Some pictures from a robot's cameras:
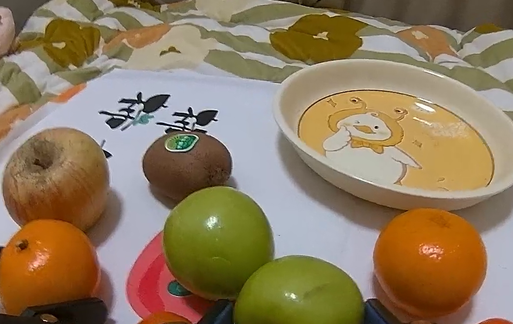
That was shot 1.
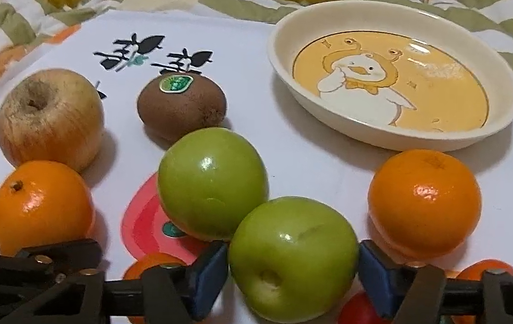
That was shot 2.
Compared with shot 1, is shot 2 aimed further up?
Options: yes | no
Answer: no
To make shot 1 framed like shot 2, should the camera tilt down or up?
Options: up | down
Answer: down
